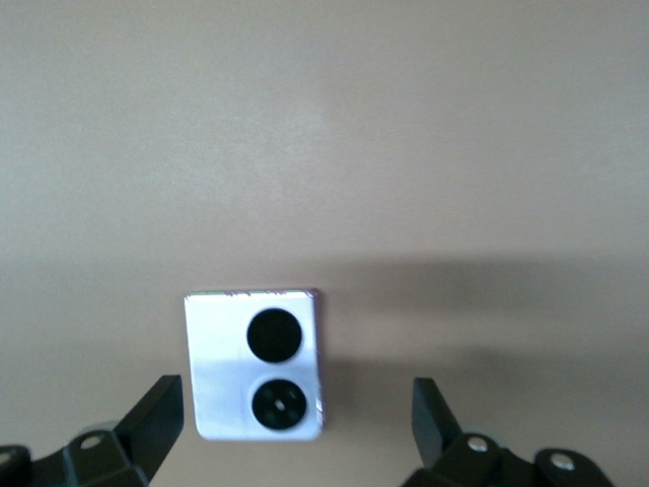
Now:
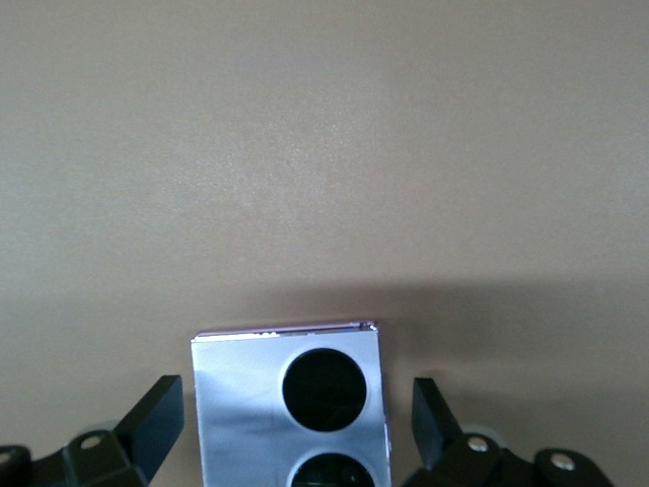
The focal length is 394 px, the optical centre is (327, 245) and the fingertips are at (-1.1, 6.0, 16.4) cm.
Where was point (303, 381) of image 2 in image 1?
[260, 328]
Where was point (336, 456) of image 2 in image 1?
[282, 380]
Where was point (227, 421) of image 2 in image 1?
[209, 356]
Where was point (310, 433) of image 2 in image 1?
[265, 364]
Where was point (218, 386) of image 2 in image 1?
[203, 331]
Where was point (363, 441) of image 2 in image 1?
[301, 373]
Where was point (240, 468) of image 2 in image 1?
[218, 388]
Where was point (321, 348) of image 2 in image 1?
[273, 308]
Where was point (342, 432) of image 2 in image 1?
[287, 366]
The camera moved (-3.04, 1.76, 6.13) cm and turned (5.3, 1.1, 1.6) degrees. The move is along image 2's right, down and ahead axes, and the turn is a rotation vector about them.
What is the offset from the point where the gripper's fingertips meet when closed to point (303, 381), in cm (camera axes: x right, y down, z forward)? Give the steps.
Same point in image 1: (260, 328)
Lens distortion: small
Corrected for the turn = (260, 328) rotated by (-5.3, -1.1, -1.6) degrees = (253, 369)
Disparity in x = 253 - 303 = -50 px
Pixels from centre = 253 - 327 = -74 px
Depth = (focal length * move right - pixels from centre * move ahead) / disparity = (394 * (-3.04) - (-74) * 6.13) / (-50) = (-1197.76 - (-453.62)) / (-50) = -744.14 / (-50) = 14.9 cm
Right of the camera = (x - centre x) * depth / focal length = (303 - 327) * 14.9 / 394 = -0.9 cm
Down from the camera = (y - centre y) * depth / focal length = (381 - 245) * 14.9 / 394 = 5.1 cm
From the fingertips = (right, down, depth) - fingertips = (-0.9, 5.1, 14.9) - (-1.1, 6.0, 16.4) = (0.2, -0.9, -1.5) cm
If I closed now, would that point be between the fingertips? yes
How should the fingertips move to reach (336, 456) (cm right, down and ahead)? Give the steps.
Same point in image 1: (282, 380)
Lens distortion: small
Corrected for the turn = (282, 380) rotated by (-5.3, -1.1, -1.6) degrees = (277, 424)
Disparity in x = 277 - 336 = -59 px
Pixels from centre = 277 - 327 = -50 px
Depth = (focal length * move right - pixels from centre * move ahead) / disparity = (394 * (-3.04) - (-50) * 6.13) / (-59) = (-1197.76 - (-306.5)) / (-59) = -891.26 / (-59) = 15.1 cm
Right of the camera = (x - centre x) * depth / focal length = (336 - 327) * 15.1 / 394 = 0.3 cm
Down from the camera = (y - centre y) * depth / focal length = (456 - 245) * 15.1 / 394 = 8.1 cm
From the fingertips = (right, down, depth) - fingertips = (0.3, 8.1, 15.1) - (-1.1, 6.0, 16.4) = (1.4, 2.1, -1.3) cm
If I closed now, would that point be between the fingertips? no
